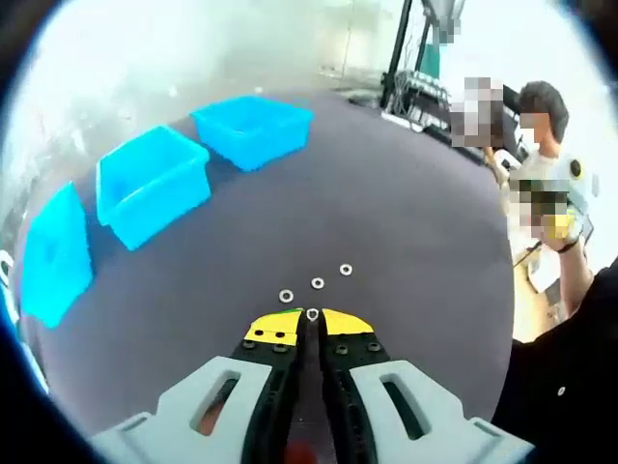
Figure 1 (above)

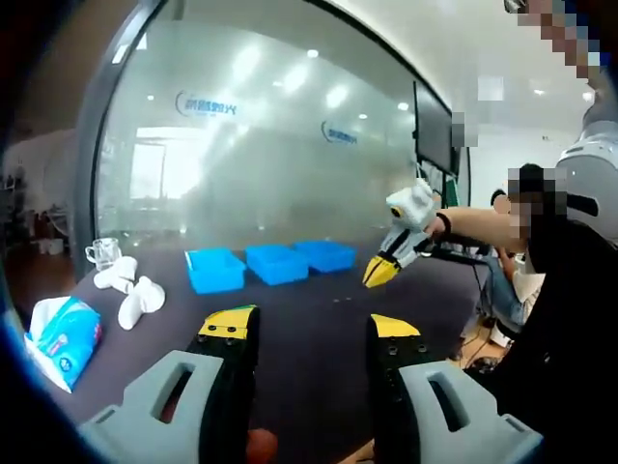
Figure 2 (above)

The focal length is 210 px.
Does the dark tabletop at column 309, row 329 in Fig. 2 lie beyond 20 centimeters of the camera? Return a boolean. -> true
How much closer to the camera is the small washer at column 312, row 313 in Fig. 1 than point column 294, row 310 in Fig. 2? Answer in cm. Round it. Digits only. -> 24
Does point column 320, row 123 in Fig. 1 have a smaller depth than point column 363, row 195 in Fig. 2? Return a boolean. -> true
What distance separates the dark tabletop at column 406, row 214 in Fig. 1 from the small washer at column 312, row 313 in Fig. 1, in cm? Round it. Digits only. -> 15
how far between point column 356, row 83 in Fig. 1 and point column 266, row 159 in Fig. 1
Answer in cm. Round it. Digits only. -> 98
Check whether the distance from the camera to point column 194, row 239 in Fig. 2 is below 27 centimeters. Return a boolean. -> false
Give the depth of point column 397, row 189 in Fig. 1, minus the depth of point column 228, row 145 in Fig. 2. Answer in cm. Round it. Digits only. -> -41
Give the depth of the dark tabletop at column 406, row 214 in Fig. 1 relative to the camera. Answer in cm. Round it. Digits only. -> 22
